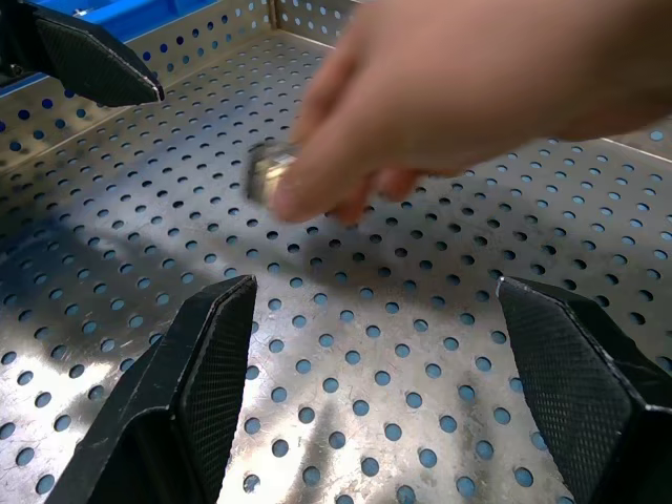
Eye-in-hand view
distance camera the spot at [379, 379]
168 millimetres
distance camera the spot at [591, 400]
66 millimetres
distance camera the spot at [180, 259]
211 millimetres
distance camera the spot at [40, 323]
190 millimetres
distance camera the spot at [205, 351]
69 millimetres
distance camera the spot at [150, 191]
244 millimetres
